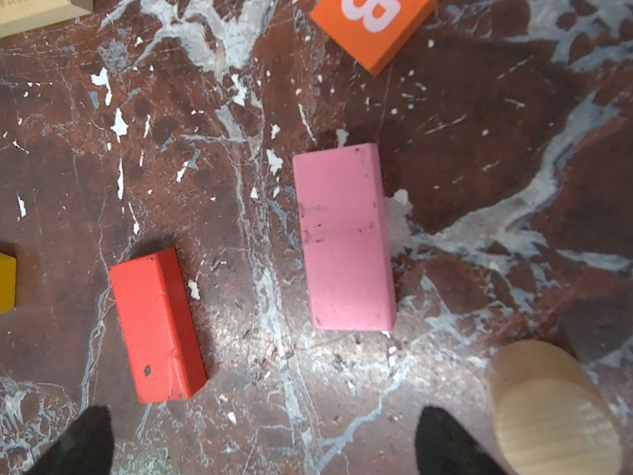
How far am I from the pink brick seen at column 347, row 237, measured at the fingertips? I need it in inches. Tell me briefly. Something like 2.7 inches.
